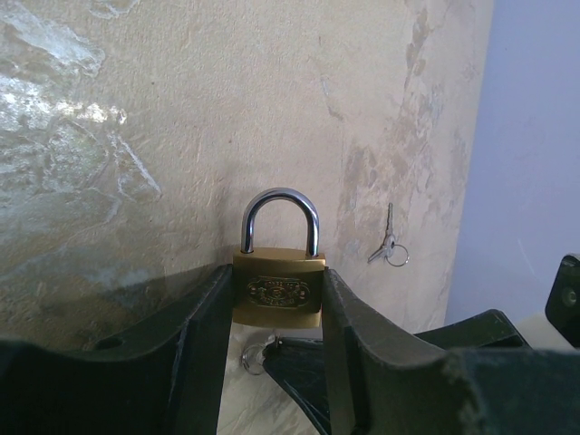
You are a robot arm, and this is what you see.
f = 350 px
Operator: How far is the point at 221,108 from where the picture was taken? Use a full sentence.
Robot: By my estimate, the point at 221,108 is 13.6 cm from the camera.
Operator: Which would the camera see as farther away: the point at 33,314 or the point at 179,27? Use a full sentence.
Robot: Comparing the point at 179,27 and the point at 33,314, the more distant object is the point at 179,27.
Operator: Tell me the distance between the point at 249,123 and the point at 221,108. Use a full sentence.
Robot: In the real scene, the point at 249,123 and the point at 221,108 are separated by 1.6 cm, point to point.
